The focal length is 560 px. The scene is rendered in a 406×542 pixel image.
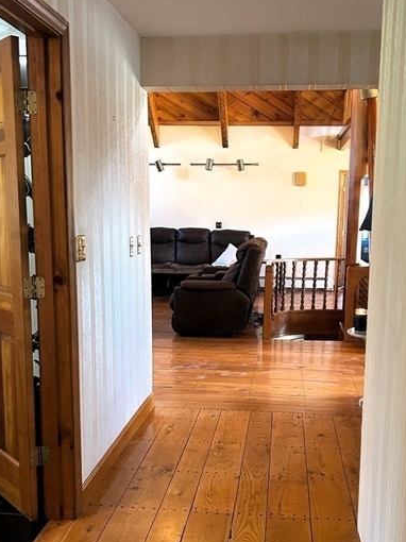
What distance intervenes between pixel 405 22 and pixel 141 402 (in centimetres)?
266

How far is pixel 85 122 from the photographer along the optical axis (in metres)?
2.60

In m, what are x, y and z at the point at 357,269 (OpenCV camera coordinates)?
(1.64, -0.01, 5.93)

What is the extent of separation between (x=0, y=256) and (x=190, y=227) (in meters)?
8.24

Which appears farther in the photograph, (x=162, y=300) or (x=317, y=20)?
(x=162, y=300)

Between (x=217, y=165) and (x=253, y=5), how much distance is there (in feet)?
25.9

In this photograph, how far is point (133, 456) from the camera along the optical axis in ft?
10.1

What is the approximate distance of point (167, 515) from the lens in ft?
8.01

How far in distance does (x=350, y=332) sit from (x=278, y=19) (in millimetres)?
2082

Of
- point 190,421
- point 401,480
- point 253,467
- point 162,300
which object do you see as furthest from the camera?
point 162,300

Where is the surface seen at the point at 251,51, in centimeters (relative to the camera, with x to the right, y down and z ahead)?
(29, -128, 339)

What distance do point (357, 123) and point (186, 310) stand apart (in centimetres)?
319

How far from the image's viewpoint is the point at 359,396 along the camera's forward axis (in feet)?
13.4

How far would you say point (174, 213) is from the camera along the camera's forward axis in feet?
36.0

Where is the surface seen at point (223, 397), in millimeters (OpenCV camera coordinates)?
(154, 943, 4101)

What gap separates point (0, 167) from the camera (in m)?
2.38

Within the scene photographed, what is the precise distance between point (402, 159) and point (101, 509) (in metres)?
1.96

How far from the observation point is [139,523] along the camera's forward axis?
7.81 ft

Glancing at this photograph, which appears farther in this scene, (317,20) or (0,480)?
(317,20)

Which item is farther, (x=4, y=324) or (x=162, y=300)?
(x=162, y=300)

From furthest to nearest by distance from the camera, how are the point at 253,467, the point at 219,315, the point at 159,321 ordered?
1. the point at 159,321
2. the point at 219,315
3. the point at 253,467

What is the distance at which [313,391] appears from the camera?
167 inches

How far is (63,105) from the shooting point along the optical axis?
2.33m
